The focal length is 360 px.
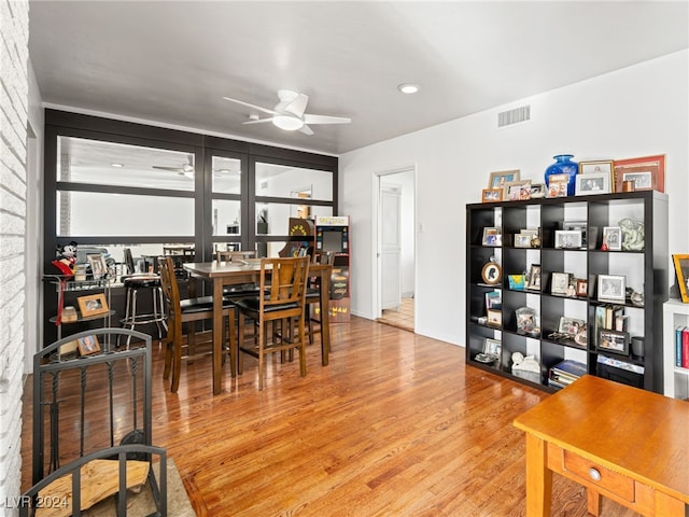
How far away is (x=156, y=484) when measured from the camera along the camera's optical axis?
137 cm

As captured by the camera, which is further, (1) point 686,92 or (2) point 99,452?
(1) point 686,92

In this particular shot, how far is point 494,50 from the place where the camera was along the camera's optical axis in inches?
99.5

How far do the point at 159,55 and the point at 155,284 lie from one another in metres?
2.22

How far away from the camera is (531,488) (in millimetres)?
1362

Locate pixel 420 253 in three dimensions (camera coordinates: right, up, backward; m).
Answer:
(0.94, 0.06, -4.41)

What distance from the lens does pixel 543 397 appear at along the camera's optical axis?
107 inches

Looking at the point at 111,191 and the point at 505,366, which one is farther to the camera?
the point at 111,191

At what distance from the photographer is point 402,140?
4.67 metres

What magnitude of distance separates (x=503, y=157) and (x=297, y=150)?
291cm

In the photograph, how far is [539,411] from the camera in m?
1.46

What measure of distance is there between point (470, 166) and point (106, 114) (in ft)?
13.0

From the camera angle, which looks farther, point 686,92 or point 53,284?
point 53,284

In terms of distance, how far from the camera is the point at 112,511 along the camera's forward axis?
1.24 metres

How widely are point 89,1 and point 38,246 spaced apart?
2.43 meters

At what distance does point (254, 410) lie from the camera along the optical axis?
252cm

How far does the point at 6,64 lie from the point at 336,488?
6.67 ft

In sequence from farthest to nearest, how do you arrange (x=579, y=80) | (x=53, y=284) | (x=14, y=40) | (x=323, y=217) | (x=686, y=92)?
(x=323, y=217)
(x=53, y=284)
(x=579, y=80)
(x=686, y=92)
(x=14, y=40)

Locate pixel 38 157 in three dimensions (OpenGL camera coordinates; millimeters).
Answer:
(-2779, 913, -3242)

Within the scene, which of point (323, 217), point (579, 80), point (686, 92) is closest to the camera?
point (686, 92)

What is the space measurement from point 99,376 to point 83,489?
2252 mm

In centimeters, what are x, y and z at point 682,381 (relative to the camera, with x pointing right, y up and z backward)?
(223, -81, -236)

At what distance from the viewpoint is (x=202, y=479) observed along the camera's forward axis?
181 cm
